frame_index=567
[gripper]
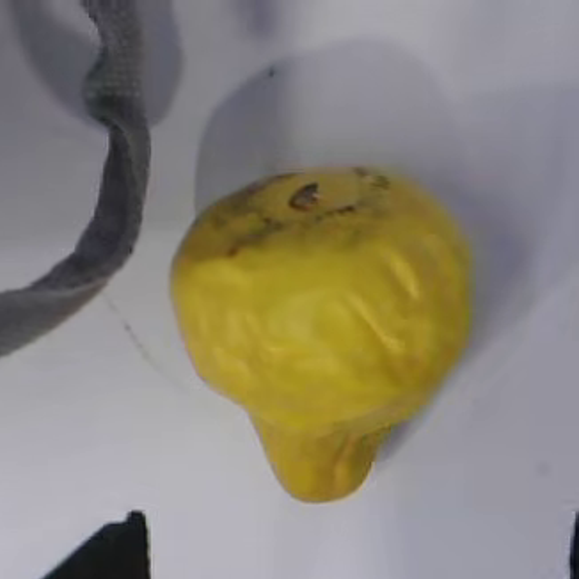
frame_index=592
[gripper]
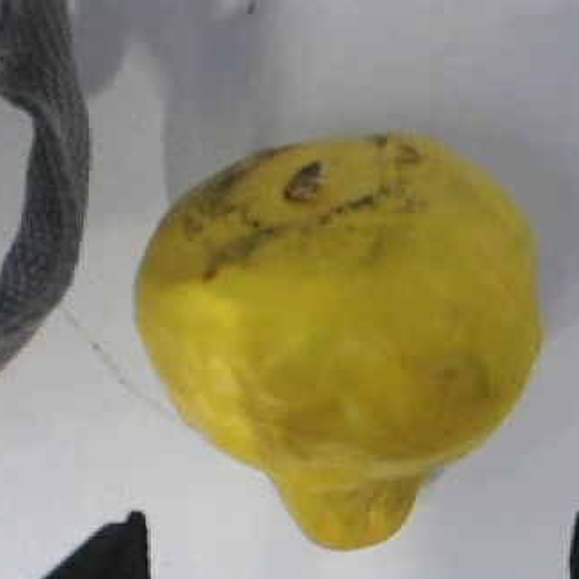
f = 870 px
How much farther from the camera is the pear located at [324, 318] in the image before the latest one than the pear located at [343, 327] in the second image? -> 56 millimetres
